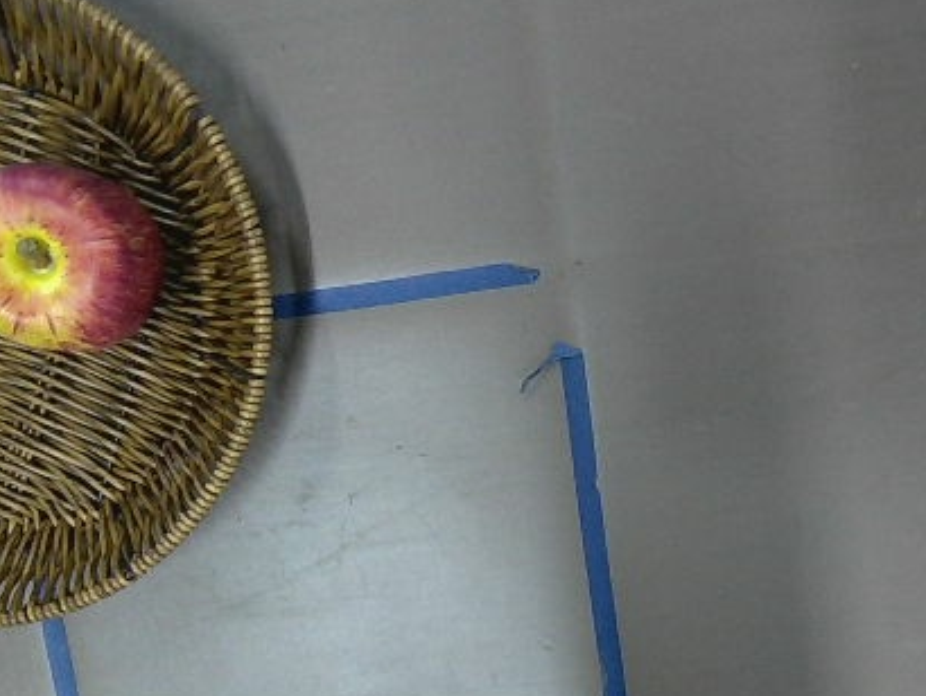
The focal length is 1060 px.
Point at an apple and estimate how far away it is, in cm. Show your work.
Pixel: (53, 249)
Opposite edges: (25, 344), (87, 170)
Size in pixels = √((87 - 25)² + (344 - 170)²) = 185 px
Actual size ≈ 6.6 cm
Distance = focal length × actual size / size in pixels = 1060 × 6.6 / 185 = 37.8 cm
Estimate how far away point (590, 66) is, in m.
0.416
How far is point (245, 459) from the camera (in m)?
0.442
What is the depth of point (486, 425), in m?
0.441
